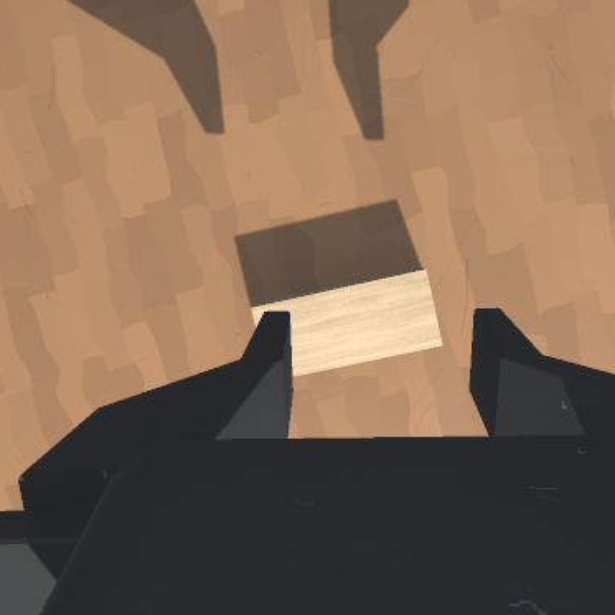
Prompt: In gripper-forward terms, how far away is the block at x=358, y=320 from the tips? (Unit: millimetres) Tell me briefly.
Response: Estimated 40 mm.

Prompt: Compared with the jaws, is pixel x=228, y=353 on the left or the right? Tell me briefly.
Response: Left for pixel x=228, y=353.

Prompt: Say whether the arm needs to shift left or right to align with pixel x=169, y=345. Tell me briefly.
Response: Left, I think.

